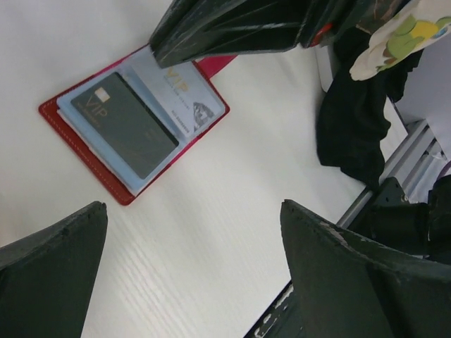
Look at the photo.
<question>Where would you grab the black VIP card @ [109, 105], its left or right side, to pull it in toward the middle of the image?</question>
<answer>right</answer>
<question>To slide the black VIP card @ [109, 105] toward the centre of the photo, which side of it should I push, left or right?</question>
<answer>left</answer>
